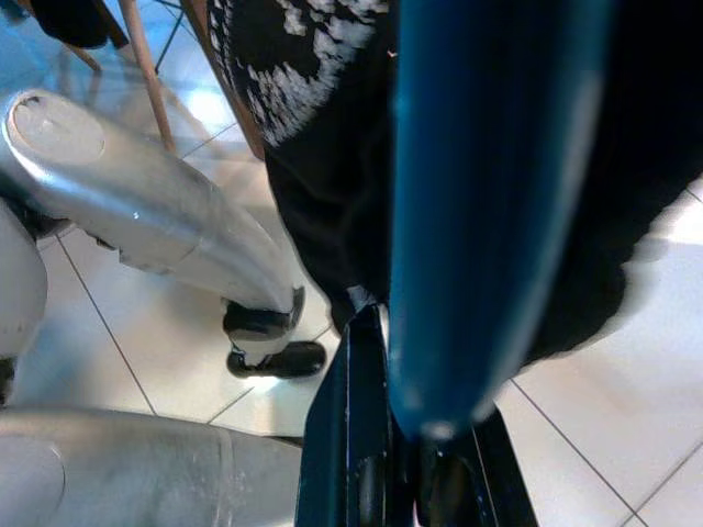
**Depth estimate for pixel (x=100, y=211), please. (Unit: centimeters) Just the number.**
32.8

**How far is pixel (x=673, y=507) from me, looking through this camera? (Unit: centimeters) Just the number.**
62.1

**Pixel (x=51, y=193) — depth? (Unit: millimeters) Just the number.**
304

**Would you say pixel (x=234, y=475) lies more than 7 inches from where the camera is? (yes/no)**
Yes

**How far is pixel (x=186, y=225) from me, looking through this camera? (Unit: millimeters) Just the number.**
371

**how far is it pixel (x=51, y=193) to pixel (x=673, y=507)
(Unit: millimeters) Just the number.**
832

